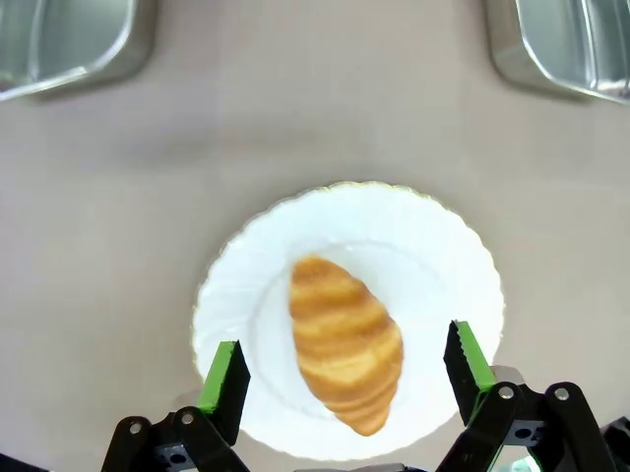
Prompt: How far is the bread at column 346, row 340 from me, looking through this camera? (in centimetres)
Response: Around 20.5 cm.

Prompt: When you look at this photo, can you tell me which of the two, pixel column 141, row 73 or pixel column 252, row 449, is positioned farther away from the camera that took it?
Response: Pixel column 252, row 449.

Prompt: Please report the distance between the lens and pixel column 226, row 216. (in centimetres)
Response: Around 22.4 cm.

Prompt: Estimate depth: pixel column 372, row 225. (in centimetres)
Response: Around 22.2 cm.

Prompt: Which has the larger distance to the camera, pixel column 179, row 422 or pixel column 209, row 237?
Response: Pixel column 209, row 237.

